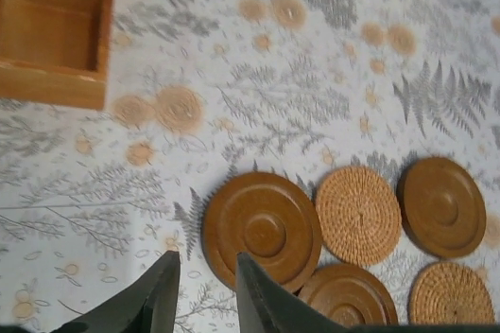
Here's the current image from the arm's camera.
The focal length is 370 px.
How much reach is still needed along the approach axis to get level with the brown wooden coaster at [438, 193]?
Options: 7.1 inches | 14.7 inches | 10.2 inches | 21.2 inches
7.1 inches
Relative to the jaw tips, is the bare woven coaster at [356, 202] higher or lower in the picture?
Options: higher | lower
higher
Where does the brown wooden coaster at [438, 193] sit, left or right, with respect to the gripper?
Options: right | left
right
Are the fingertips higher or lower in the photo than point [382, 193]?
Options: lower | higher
lower
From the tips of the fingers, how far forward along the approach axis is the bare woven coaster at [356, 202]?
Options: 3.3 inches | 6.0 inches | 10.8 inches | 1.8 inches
6.0 inches
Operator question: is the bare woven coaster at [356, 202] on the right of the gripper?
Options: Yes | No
Yes
